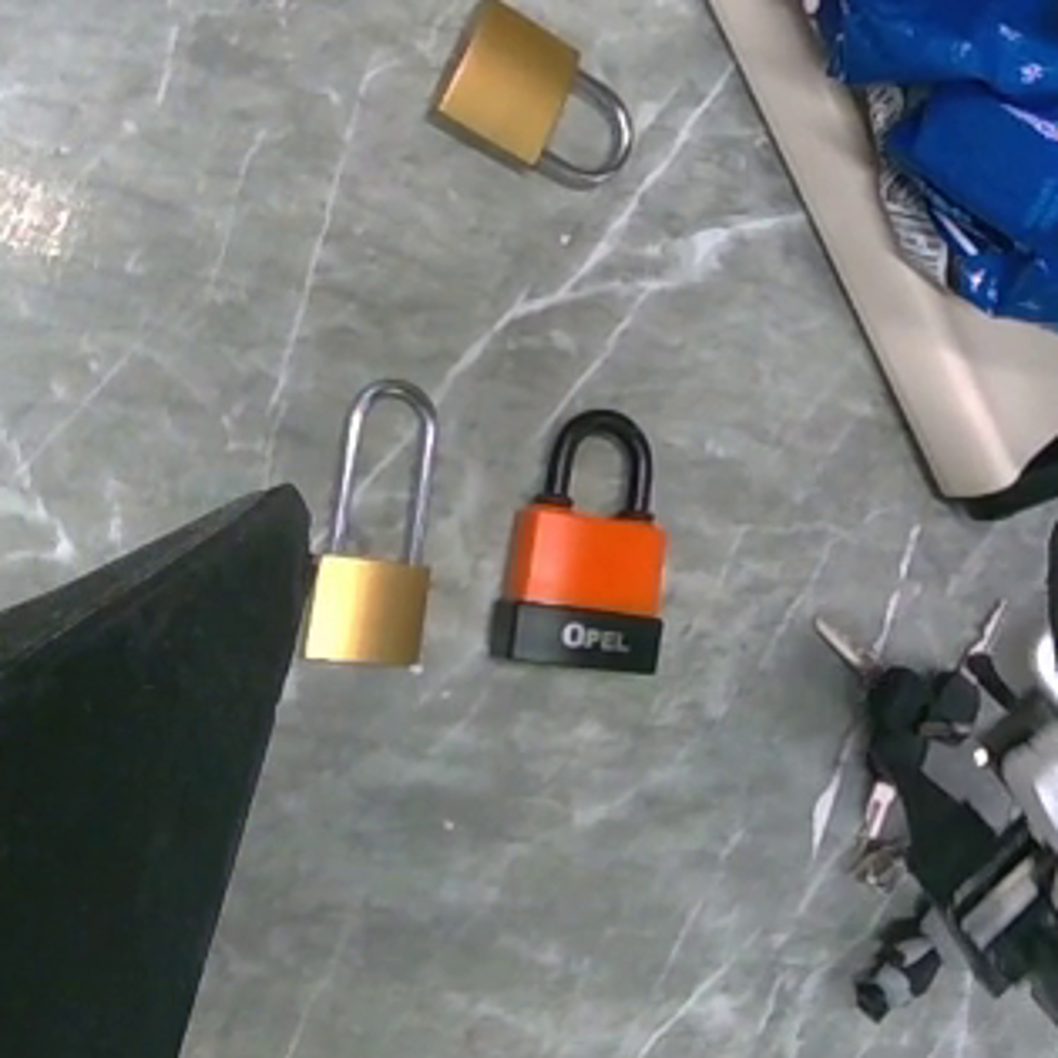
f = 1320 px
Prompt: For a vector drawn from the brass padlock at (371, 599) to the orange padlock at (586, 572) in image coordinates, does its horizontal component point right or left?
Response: right

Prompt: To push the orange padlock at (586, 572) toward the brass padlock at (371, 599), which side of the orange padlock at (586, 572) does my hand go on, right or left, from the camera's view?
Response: right

